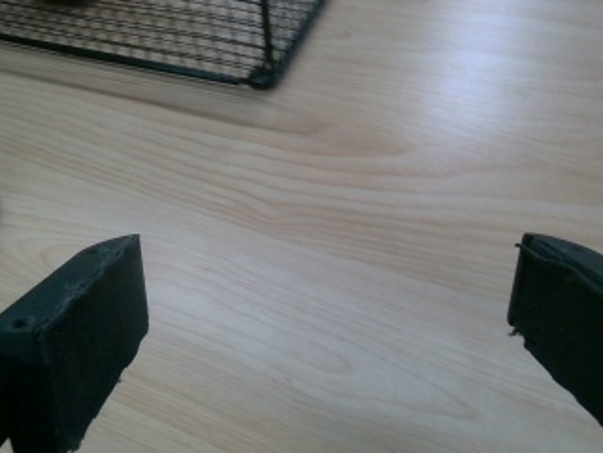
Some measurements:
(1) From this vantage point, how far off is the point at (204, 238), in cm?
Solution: 20.2
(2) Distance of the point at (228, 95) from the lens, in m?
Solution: 0.263
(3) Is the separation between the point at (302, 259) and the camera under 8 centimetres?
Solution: no
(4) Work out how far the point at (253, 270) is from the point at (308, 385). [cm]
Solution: 5.7
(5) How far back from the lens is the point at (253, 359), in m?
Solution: 0.168
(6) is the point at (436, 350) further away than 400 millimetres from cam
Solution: no
